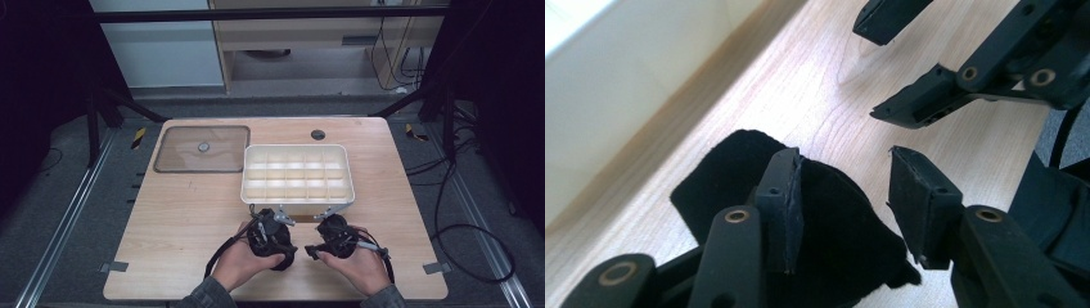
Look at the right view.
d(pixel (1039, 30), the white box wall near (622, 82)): 6.5 in
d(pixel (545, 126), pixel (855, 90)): 6.0 in
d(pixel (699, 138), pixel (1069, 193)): 12.4 in
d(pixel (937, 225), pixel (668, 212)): 5.5 in
